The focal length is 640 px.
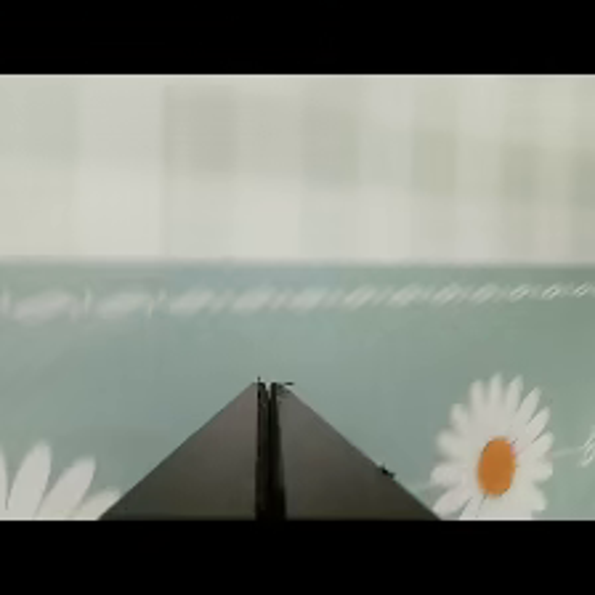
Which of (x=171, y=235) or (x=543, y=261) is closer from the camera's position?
(x=171, y=235)

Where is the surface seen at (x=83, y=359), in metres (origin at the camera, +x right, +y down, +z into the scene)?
(-0.086, 0.023, 0.284)

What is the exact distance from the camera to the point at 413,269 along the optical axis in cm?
38.0

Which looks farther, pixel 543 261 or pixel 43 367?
pixel 543 261

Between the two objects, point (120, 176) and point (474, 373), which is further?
point (474, 373)

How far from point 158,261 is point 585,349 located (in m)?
0.331

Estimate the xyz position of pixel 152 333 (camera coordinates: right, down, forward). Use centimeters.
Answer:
(-5.8, 1.2, 30.0)

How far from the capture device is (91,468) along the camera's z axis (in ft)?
0.943

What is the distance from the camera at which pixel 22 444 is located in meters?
0.272

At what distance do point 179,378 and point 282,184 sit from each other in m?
0.112

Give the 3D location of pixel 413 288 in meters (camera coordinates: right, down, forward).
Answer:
(0.081, -0.012, 0.381)

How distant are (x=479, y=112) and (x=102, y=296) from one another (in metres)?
0.262

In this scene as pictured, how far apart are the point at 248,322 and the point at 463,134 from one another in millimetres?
186

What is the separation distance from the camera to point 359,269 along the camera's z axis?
1.181 feet

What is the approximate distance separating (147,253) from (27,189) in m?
0.058

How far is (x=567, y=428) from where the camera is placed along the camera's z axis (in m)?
0.457

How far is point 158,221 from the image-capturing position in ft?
0.977

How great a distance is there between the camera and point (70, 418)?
28.2cm

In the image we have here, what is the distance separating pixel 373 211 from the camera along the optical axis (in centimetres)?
36.2

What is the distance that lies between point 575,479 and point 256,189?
1.061 ft

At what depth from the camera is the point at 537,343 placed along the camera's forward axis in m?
0.440
